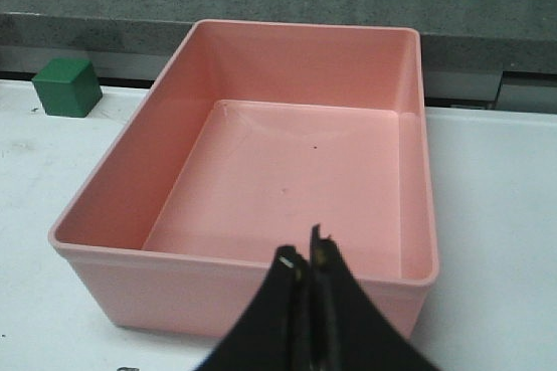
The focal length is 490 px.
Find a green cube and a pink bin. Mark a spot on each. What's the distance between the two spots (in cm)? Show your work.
Green cube: at (67, 87), depth ≈ 55.8 cm
Pink bin: at (273, 130), depth ≈ 55.2 cm
Gap in the image plane ≈ 23.5 cm
Depth gap = 55.8 - 55.2 = 0.6 cm
Total distance = √(gap in the image plane² + depth gap²) = √(23.5² + 0.6²) = 23.5 cm
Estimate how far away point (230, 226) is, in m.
0.446
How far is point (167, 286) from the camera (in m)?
0.321
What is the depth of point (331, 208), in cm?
46.1
